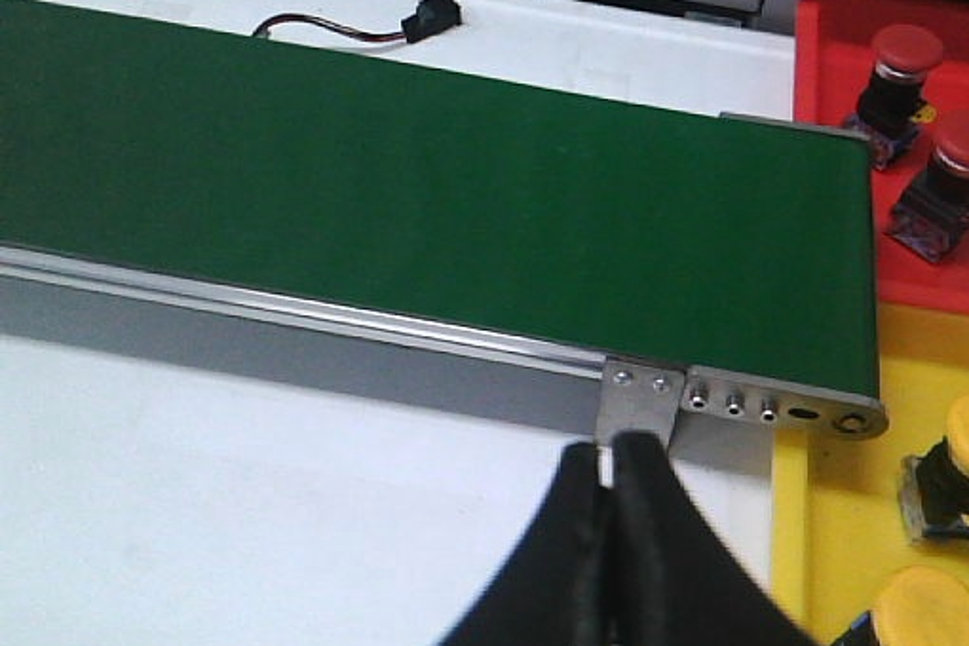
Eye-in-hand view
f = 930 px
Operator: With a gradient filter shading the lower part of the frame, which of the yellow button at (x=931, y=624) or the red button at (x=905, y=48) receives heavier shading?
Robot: the yellow button
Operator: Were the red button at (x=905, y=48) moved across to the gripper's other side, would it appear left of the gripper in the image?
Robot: yes
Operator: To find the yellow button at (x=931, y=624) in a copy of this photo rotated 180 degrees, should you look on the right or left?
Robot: left
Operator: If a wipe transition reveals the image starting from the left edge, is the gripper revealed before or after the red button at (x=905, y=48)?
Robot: before
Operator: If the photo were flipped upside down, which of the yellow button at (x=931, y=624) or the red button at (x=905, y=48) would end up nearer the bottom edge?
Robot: the red button
